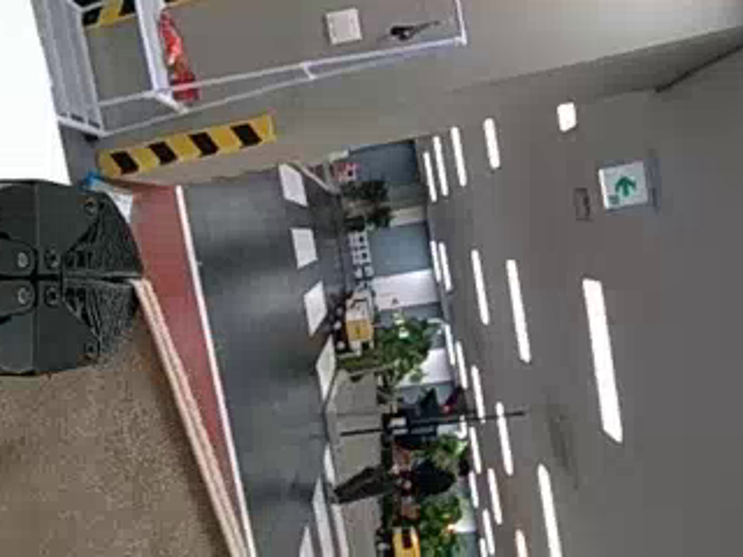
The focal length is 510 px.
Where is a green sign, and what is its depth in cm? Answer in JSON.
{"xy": [625, 184], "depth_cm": 274.0}
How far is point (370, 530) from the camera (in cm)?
852.4
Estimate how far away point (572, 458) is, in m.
5.106
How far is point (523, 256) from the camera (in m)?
5.656
